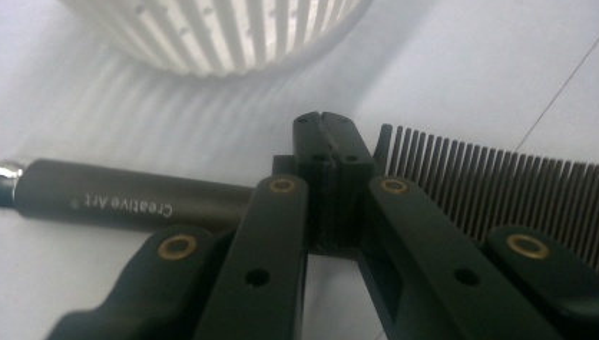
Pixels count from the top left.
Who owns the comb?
The photo can't show who owns it.
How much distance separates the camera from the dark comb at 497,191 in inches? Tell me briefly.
Looks like 4.2 inches.
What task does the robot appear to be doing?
Picking up a comb
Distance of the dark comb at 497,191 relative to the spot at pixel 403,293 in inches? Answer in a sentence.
The distance is about 2.7 inches.
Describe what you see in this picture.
A dark gripper is positioned over a dark comb with a handle on a white surface, with part of a white slatted container behind it.
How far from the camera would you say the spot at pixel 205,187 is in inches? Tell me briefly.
About 3.7 inches.
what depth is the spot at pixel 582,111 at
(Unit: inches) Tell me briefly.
Estimated at 4.9 inches.
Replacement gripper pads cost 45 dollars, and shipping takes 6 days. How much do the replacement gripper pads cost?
45 dollars
